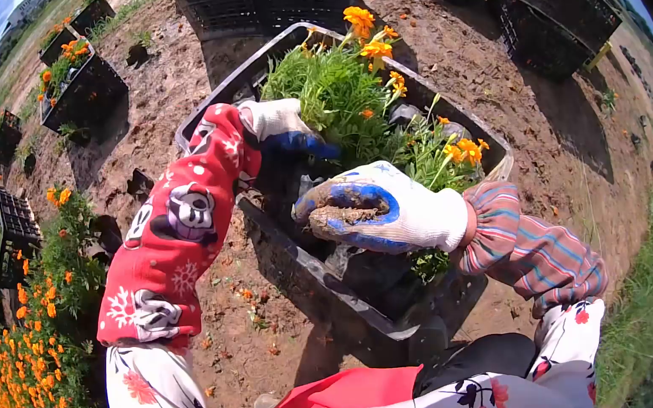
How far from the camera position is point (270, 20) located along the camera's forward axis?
0.691 meters

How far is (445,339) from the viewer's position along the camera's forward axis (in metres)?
0.482

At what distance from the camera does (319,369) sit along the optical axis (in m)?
0.514

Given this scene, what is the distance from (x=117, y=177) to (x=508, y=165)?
1.035 metres

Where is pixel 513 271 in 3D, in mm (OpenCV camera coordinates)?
(201, 68, 216)

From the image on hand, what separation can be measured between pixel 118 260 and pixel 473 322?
2.254 feet

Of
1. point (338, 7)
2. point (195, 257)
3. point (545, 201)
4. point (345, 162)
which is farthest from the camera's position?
point (338, 7)

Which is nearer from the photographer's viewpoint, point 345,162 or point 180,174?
point 180,174

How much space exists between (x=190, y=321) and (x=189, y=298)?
3.1 cm

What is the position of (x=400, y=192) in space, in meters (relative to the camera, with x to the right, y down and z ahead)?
(0.060, -0.010, 0.203)

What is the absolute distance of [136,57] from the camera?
0.798 metres

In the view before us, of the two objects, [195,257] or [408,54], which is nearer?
[195,257]

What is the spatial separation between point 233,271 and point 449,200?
0.519 m

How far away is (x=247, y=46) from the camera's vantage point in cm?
74.3

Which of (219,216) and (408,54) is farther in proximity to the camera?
(408,54)

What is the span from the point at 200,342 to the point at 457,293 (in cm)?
64.8

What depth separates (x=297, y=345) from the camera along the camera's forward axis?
0.532m

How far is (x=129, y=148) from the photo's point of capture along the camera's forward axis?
2.220 ft

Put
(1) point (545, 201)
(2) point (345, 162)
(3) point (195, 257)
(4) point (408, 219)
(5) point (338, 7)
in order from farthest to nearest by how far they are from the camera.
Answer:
(5) point (338, 7) > (1) point (545, 201) > (2) point (345, 162) > (3) point (195, 257) > (4) point (408, 219)

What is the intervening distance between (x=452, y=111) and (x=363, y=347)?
0.512 meters

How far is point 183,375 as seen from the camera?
147mm

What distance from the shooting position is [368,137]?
0.335 m

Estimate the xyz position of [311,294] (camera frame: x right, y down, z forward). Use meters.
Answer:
(-0.032, 0.202, 0.553)
